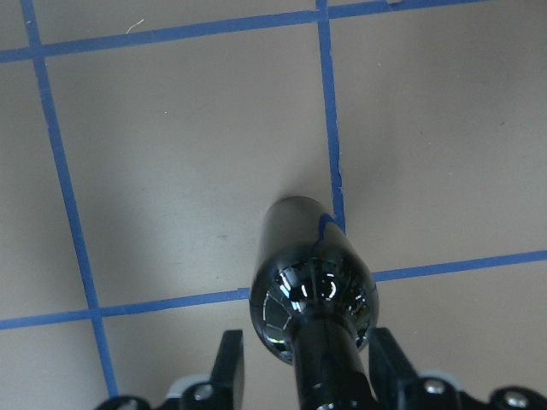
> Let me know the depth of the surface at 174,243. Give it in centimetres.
approximately 36.5 cm
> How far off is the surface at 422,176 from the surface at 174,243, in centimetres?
approximately 23.5 cm
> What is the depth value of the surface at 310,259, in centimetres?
approximately 20.1 cm
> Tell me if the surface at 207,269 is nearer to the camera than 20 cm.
no
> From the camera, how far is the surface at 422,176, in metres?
approximately 0.358 m
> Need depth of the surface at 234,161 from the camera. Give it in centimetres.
approximately 35.1 cm
